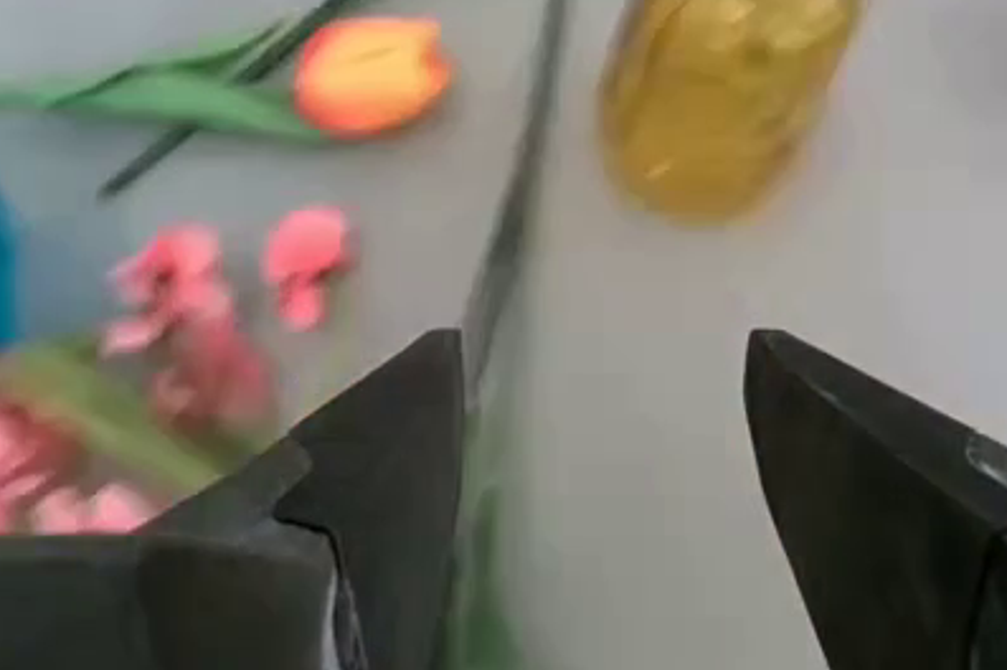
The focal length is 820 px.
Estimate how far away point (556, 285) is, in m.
0.26
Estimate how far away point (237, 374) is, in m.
0.23
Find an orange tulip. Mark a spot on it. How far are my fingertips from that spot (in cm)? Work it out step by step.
Where the fingertips would meet: at (607, 372), depth ≈ 11.0 cm
Orange tulip: at (369, 74), depth ≈ 25.2 cm
Forward = object depth − fingertip depth = 25.2 − 11.0 = 14.2 cm
Right of the fingertips ≈ -6.0 cm
Down from the fingertips ≈ -6.6 cm
Total distance = √(forward² + right² + down²) = √(14.2² + (-6.0)² + (-6.6)²) = 16.8 cm
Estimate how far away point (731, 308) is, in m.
0.26
